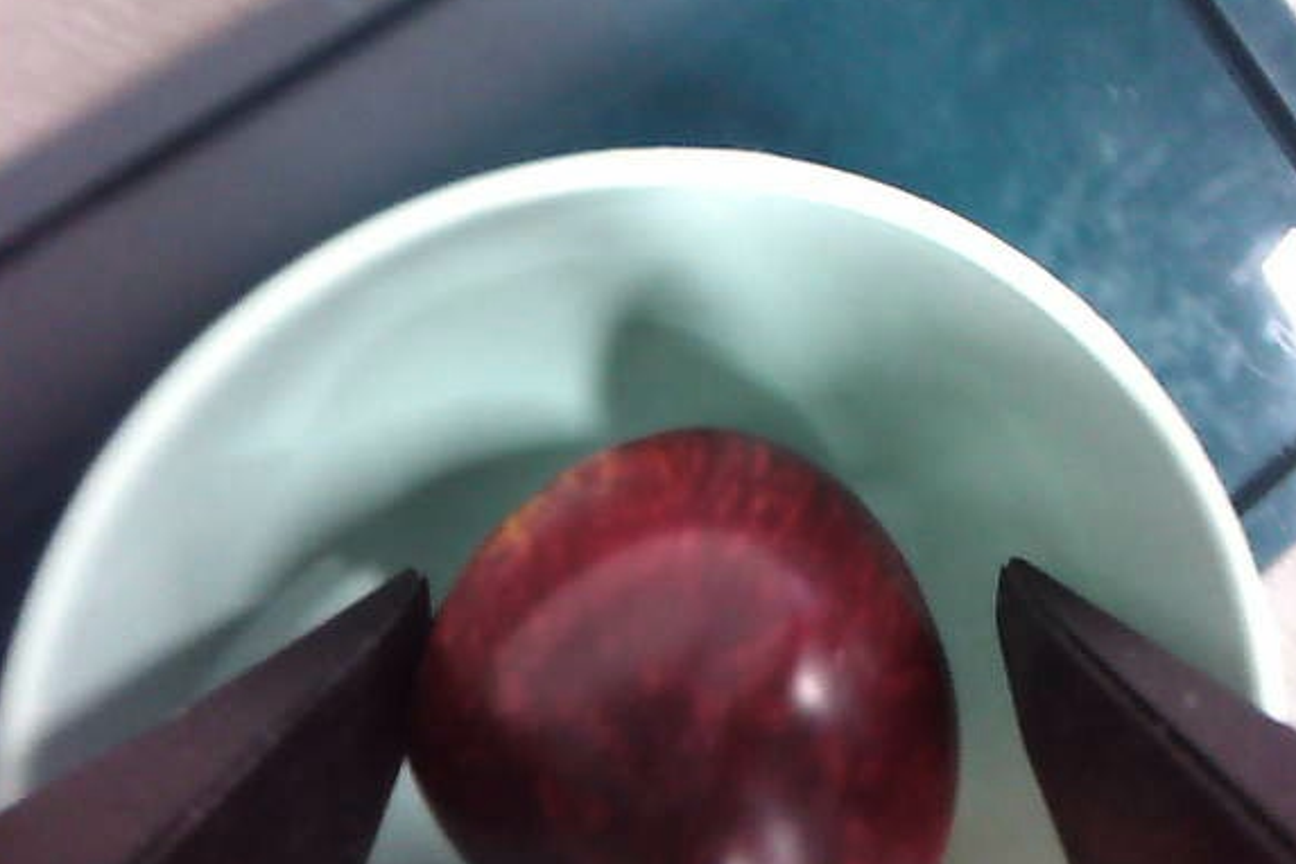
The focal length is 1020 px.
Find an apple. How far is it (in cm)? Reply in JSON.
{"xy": [684, 686], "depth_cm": 9.5}
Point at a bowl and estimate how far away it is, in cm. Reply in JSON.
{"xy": [528, 317], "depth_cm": 13.5}
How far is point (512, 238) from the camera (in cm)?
11.2
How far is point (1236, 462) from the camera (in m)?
0.173
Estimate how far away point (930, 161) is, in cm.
17.0
